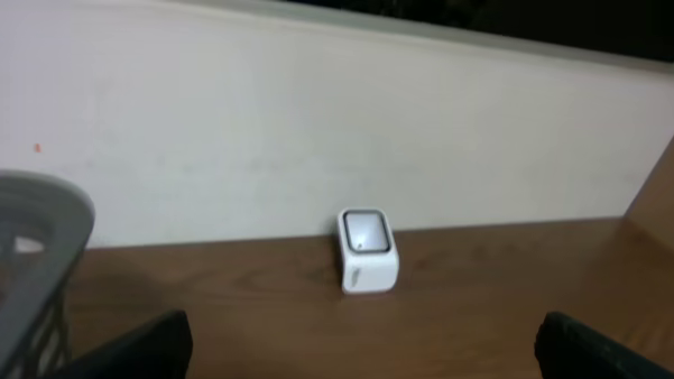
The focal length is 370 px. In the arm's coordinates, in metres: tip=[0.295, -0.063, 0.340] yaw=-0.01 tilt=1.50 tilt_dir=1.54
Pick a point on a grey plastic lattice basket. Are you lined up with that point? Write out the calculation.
Grey plastic lattice basket: at (46, 208)
Where the gripper would land if lowered vertically: below the image
Gap right in the image ≈ -0.181 m
Gap up in the image ≈ 0.123 m
Image right, in the arm's axes = (cos(yaw), sin(yaw)) = (cos(-0.01), sin(-0.01)) = (1.000, -0.010)
Image up, in the arm's axes = (-sin(yaw), cos(yaw)) = (0.010, 1.000)
Move = gap right * image right + gap up * image up = -0.181 * (1.000, -0.010) + 0.123 * (0.010, 1.000) = (-0.180, 0.125) m
New position = tip + move = (0.295, -0.063) + (-0.180, 0.125) = (0.115, 0.062) m
Length of the move = sqrt((-0.180)^2 + 0.125^2) = 0.219 m
Lined up (within 0.02 m)? 0.219 >= 0.02, so no
